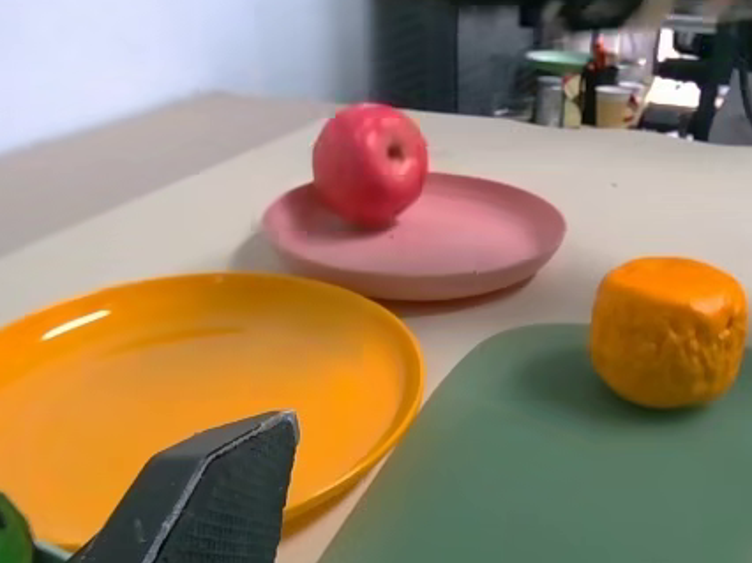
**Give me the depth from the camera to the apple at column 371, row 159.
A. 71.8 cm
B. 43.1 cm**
B.

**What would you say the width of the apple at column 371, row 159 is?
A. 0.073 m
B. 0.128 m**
A.

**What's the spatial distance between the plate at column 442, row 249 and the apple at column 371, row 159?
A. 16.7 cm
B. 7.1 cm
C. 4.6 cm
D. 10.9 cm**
B.

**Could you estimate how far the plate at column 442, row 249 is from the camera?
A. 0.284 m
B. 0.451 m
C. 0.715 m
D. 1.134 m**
B.

